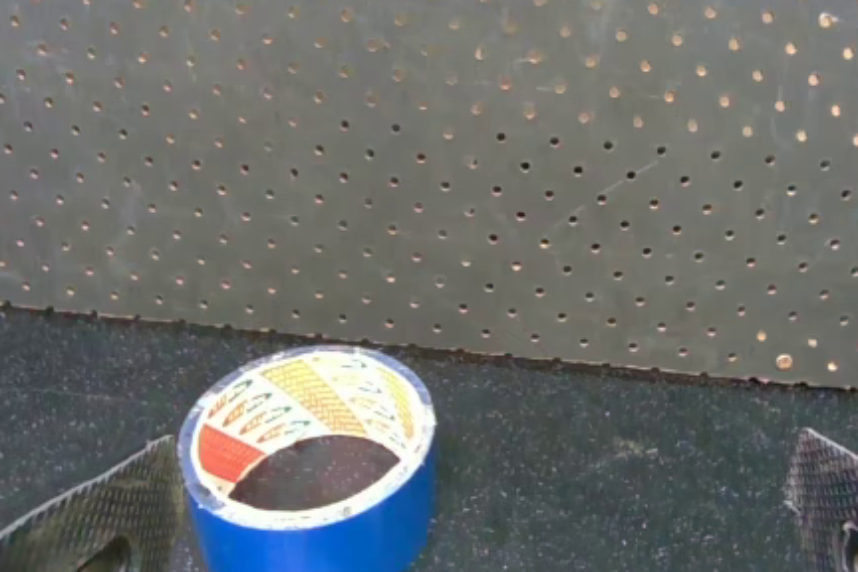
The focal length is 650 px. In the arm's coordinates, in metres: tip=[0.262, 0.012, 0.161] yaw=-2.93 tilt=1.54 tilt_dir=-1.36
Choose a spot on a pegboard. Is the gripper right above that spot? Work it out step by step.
Pegboard: pixel (692, 128)
Spot straight below the gripper: below the image
Offset right in the image: about 0.094 m
Offset up in the image: about 0.223 m
Image right, in the arm's axes = (cos(yaw), sin(yaw)) = (cos(-2.93), sin(-2.93)) = (-0.978, -0.210)
Image up, in the arm's axes = (-sin(yaw), cos(yaw)) = (0.210, -0.978)
Move = offset right * image right + offset up * image up = 0.094 * (-0.978, -0.210) + 0.223 * (0.210, -0.978) = (-0.045, -0.238) m
Target = tip + move = (0.262, 0.012) + (-0.045, -0.238) = (0.217, -0.226) m
Distance to move = sqrt((-0.045)^2 + (-0.238)^2) = 0.242 m
Lined up (within 0.02 m)? 0.242 >= 0.02, so no
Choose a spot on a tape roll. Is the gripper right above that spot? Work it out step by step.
Tape roll: pixel (306, 451)
Spot straight below the gripper: below the image
Offset right in the image: about -0.074 m
Offset up in the image: about 0.132 m
Image right, in the arm's axes = (cos(yaw), sin(yaw)) = (cos(-2.93), sin(-2.93)) = (-0.978, -0.210)
Image up, in the arm's axes = (-sin(yaw), cos(yaw)) = (0.210, -0.978)
Move = offset right * image right + offset up * image up = -0.074 * (-0.978, -0.210) + 0.132 * (0.210, -0.978) = (0.100, -0.114) m
Target = tip + move = (0.262, 0.012) + (0.100, -0.114) = (0.362, -0.102) m
Distance to move = sqrt(0.100^2 + (-0.114)^2) = 0.152 m
Lined up (within 0.02 m)? 0.152 >= 0.02, so no
